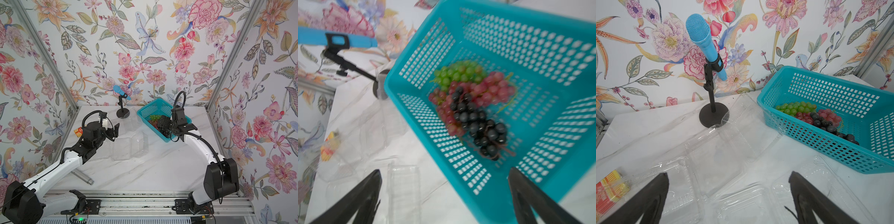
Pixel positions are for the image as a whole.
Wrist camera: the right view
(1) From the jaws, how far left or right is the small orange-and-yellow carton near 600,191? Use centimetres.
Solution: I'd say 30.0 cm left.
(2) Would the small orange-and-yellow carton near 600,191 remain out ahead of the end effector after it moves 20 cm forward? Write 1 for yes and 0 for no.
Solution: 0
